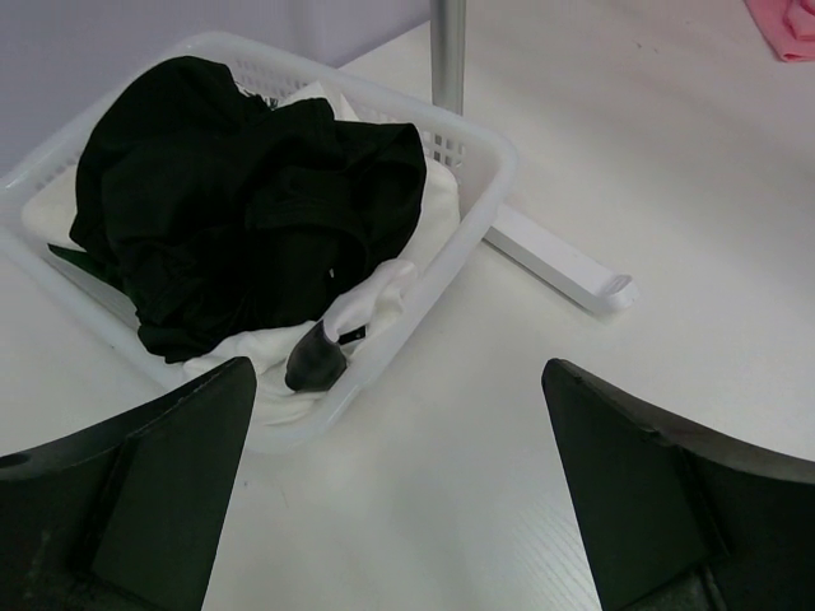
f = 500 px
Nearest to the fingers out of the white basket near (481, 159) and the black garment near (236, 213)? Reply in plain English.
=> The black garment, it's closer.
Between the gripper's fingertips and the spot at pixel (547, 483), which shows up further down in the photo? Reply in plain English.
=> The spot at pixel (547, 483) is further down in the photo.
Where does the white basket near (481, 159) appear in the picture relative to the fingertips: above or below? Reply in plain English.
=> In the picture, the white basket near (481, 159) is above the fingertips.
